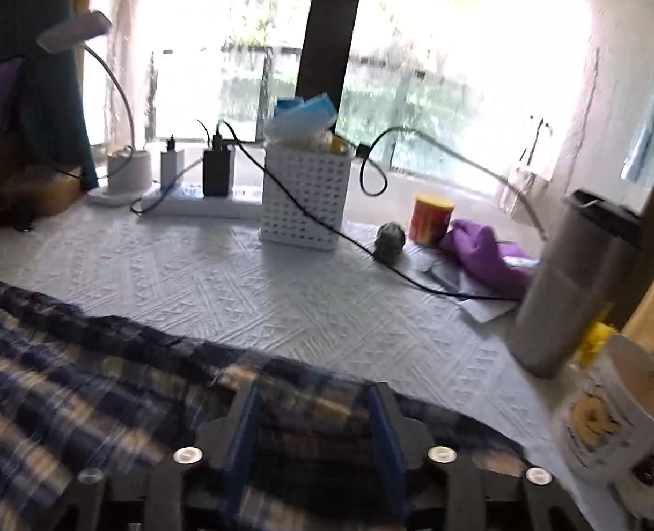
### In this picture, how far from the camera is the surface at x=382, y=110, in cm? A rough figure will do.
approximately 181 cm

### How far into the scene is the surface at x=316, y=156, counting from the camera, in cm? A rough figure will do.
approximately 34 cm

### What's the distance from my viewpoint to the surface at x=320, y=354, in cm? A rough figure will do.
approximately 25 cm

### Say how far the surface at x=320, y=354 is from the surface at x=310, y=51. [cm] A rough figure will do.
approximately 40 cm

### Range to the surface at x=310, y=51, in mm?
approximately 397 mm

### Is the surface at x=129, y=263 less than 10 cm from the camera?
no

